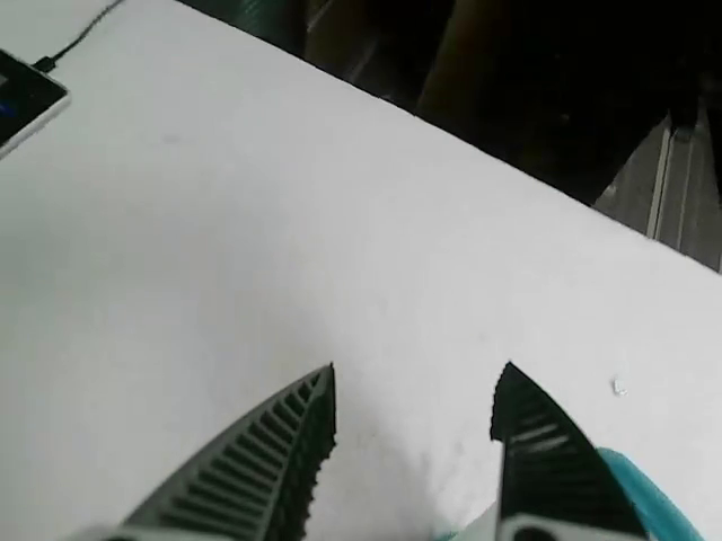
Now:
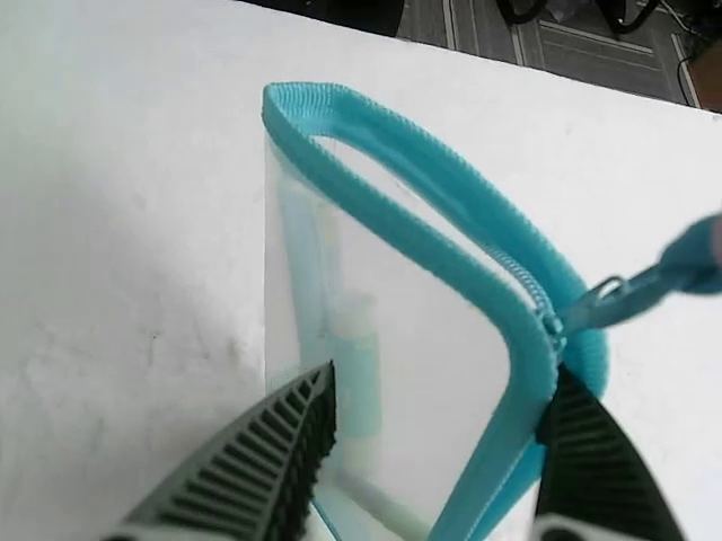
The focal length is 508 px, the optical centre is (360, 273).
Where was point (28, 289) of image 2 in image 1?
[291, 325]
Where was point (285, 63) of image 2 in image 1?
[538, 202]
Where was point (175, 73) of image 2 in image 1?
[446, 186]
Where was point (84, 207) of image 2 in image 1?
[348, 274]
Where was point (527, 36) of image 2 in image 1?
out of view
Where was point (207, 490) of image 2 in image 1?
on the gripper
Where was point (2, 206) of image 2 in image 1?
[293, 254]
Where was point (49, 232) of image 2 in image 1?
[318, 285]
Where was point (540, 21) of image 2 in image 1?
out of view
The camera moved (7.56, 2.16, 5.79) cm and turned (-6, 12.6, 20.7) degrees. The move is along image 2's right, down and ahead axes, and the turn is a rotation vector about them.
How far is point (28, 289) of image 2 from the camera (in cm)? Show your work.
In image 1: (291, 325)
Lens distortion: small
With the camera's turn undone = (291, 325) rotated by (6, -12.6, -20.7) degrees = (190, 316)
Parallax in x = 190 - 28 = 162 px
Pixels from centre = 190 - 360 = -170 px
Depth = (focal length * move right - pixels from centre * move ahead) / parallax = (508 * 7.56 - (-170) * 5.79) / 162 = (3840.48 - (-984.3)) / 162 = 4824.78 / 162 = 29.8 cm
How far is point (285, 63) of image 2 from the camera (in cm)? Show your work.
In image 1: (538, 202)
Lens distortion: small
With the camera's turn undone = (538, 202) rotated by (6, -12.6, -20.7) degrees = (380, 114)
Parallax in x = 380 - 285 = 95 px
Pixels from centre = 380 - 360 = 20 px
Depth = (focal length * move right - pixels from centre * move ahead) / parallax = (508 * 7.56 - 20 * 5.79) / 95 = (3840.48 - 115.8) / 95 = 3724.68 / 95 = 39.2 cm
